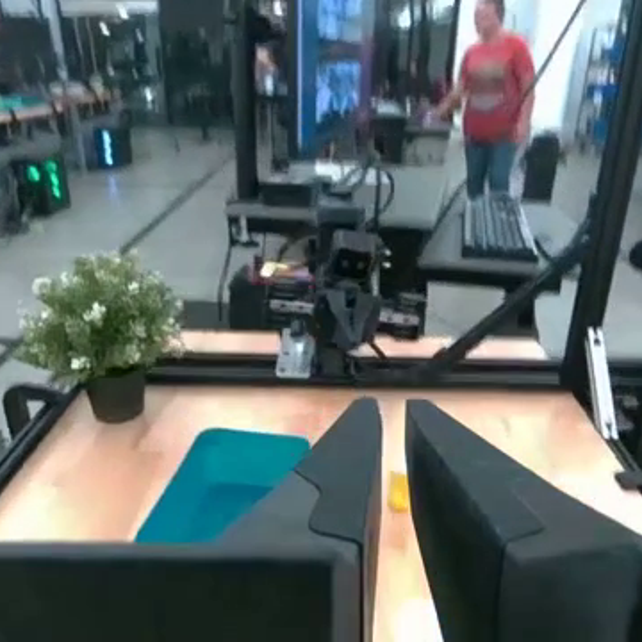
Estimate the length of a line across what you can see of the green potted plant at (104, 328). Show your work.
Actual size ≈ 16.0 cm
Opposite edges: (38, 278), (150, 364)
Size in pixels = √((150 - 38)² + (364 - 278)²) = 141 px
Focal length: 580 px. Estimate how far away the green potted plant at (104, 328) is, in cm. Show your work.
Depth = focal length · actual size / size in pixels = 580 · 16.0 / 141 = 65.8 cm
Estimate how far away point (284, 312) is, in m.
0.646
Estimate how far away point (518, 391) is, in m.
0.851
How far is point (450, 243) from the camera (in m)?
1.237
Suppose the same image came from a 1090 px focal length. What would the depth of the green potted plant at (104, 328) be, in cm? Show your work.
Depth = focal length · actual size / size in pixels = 1090 · 16.0 / 141 = 123.7 cm
